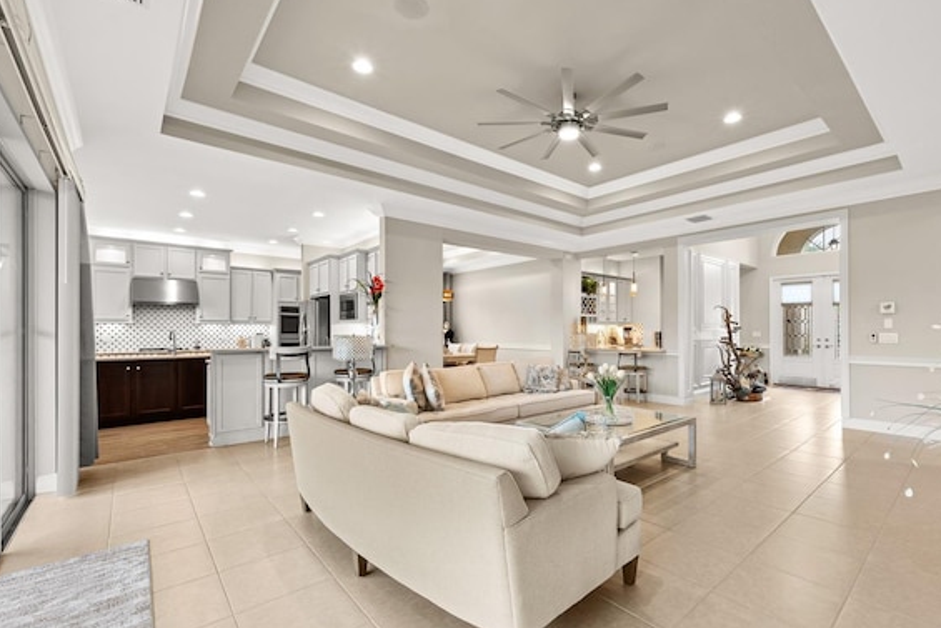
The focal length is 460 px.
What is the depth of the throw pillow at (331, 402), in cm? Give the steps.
Edge pixels: (312, 389), (350, 411)
Physical span ≈ 27.5 cm
Span in pixels = √((350 - 312)² + (411 - 389)²) = 44 px
Depth = focal length · physical span / span in pixels = 460 · 27.5 / 44 = 287.5 cm
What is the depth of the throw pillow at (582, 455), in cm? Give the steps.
Edge pixels: (548, 444), (619, 444)
Physical span ≈ 30.2 cm
Span in pixels = 619 - 548 = 71 px
Depth = focal length · physical span / span in pixels = 460 · 30.2 / 71 = 195.7 cm
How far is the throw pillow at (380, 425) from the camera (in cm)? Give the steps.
Edge pixels: (350, 410), (418, 424)
Physical span ≈ 35.1 cm
Span in pixels = √((418 - 350)² + (424 - 410)²) = 69 px
Depth = focal length · physical span / span in pixels = 460 · 35.1 / 69 = 234.0 cm
